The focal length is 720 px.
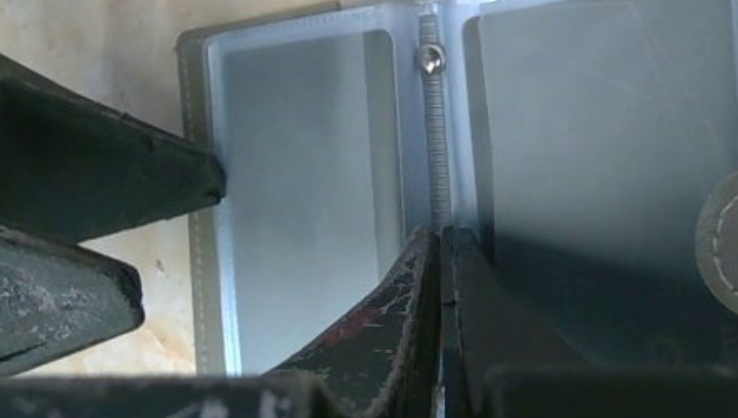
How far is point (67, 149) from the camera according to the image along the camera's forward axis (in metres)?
0.185

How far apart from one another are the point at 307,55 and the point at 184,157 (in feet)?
0.137

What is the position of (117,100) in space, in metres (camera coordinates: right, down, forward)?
(-0.075, -0.033, 0.227)

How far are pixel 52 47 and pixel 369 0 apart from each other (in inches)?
5.15

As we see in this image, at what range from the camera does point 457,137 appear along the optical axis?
148 mm

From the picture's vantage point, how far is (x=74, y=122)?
0.181 meters

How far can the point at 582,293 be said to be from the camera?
0.437ft

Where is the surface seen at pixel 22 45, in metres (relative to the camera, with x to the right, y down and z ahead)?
(-0.116, -0.056, 0.255)

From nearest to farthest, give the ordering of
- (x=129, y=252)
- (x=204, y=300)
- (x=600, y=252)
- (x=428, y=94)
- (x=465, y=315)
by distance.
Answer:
(x=465, y=315)
(x=600, y=252)
(x=428, y=94)
(x=204, y=300)
(x=129, y=252)

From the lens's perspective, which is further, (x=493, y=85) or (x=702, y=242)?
(x=493, y=85)

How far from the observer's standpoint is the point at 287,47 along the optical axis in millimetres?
170

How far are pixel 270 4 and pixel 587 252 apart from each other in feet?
0.334

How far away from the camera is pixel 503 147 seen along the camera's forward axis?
140mm

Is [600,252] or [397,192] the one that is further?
[397,192]

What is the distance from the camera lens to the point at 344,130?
163 mm

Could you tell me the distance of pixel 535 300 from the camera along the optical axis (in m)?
0.140

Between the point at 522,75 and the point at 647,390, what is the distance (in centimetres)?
10.9

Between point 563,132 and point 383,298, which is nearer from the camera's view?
point 383,298

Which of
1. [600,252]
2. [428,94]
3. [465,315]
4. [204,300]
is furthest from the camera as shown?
[204,300]

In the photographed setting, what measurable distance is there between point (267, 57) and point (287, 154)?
0.078ft

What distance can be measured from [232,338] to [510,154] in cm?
9.6

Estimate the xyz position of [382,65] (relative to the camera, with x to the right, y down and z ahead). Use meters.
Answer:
(0.003, -0.031, 0.153)

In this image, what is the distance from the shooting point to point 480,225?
147 millimetres
